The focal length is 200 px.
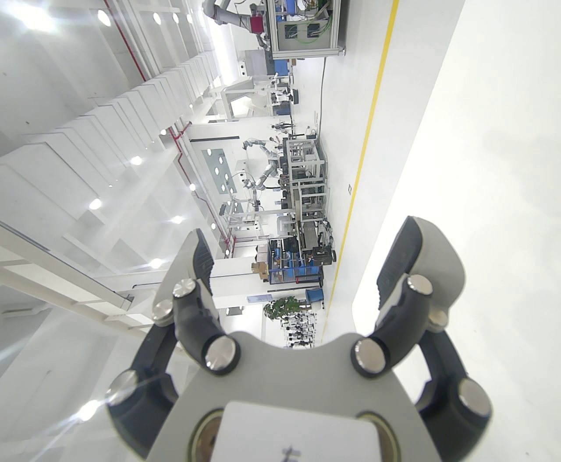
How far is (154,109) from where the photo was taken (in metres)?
3.469

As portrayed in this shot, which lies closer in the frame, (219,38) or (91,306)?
(91,306)

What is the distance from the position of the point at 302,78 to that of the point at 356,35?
3.608m

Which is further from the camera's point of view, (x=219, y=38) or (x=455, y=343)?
(x=219, y=38)

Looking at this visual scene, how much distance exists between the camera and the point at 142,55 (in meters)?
3.404

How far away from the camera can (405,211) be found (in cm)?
37.1

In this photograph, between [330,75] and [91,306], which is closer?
[330,75]

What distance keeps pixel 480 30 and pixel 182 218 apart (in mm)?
6697

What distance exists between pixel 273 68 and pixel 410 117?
2720 millimetres

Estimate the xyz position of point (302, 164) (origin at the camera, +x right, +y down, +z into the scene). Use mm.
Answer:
(100, -1089, 4098)

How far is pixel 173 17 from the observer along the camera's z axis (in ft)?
13.109

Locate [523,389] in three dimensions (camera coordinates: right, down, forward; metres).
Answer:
(0.225, 0.173, 0.191)

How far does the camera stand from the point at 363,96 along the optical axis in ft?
7.110

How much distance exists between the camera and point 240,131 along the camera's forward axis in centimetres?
613.4

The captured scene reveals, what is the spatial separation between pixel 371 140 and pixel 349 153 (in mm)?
660

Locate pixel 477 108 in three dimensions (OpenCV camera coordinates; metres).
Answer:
(0.199, -0.119, 0.215)

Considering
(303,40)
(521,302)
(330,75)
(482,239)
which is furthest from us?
(330,75)

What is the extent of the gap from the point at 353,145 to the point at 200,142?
552.9 centimetres

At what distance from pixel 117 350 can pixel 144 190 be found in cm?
371.7

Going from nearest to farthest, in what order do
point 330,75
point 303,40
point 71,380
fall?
point 303,40 < point 330,75 < point 71,380

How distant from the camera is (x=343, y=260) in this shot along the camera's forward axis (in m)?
3.502

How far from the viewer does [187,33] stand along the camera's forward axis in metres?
4.404

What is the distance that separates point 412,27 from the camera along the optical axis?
1.352 metres
